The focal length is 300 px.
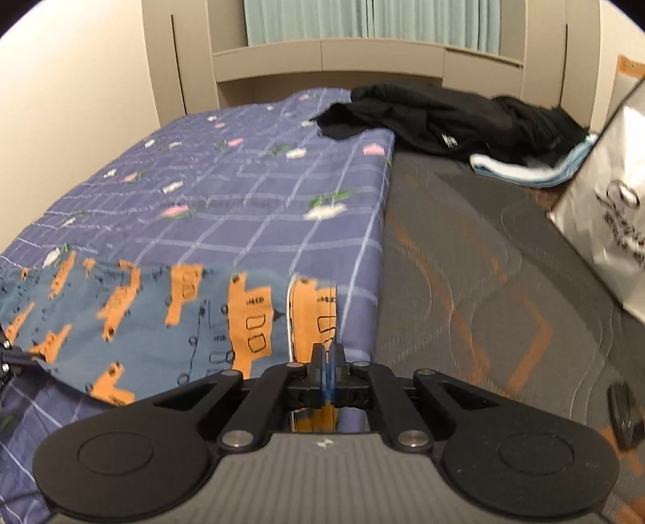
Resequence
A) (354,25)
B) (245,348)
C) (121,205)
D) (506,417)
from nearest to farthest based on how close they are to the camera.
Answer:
(506,417)
(245,348)
(121,205)
(354,25)

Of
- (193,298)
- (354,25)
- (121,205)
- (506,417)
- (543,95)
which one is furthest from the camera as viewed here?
(354,25)

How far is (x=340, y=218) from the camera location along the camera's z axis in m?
0.361

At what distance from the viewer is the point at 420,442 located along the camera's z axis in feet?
0.177

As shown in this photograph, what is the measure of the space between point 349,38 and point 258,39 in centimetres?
85.8

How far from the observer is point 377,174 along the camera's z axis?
43.8 centimetres

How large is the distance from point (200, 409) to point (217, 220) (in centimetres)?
36.3

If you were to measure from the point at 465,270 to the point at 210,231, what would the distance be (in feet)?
1.081

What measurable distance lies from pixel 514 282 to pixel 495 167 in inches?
15.16

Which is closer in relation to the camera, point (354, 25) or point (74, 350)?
point (74, 350)

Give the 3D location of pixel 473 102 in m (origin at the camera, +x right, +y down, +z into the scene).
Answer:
(0.396, -0.477, 0.629)

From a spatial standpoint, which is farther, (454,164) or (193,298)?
(454,164)

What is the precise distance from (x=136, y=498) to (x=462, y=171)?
27.10 inches

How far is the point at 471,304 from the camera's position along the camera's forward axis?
0.304 m

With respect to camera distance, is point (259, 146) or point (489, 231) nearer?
point (489, 231)

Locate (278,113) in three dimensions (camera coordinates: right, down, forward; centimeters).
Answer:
(-16.2, -57.1, 90.7)

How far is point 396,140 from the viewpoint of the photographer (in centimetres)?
63.9

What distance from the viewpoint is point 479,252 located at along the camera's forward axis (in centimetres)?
37.0

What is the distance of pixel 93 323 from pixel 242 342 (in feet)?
0.594

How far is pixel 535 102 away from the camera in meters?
1.198

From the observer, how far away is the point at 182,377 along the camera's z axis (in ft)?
0.674

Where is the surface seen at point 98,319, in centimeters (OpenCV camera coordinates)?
(-23.6, 4.1, 24.4)

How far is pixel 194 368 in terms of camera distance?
21.2 centimetres
